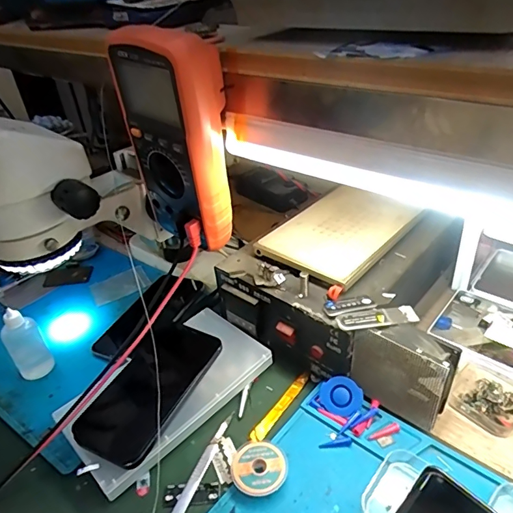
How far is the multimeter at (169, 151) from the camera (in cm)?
36.2
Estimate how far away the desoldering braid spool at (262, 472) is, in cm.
35.7
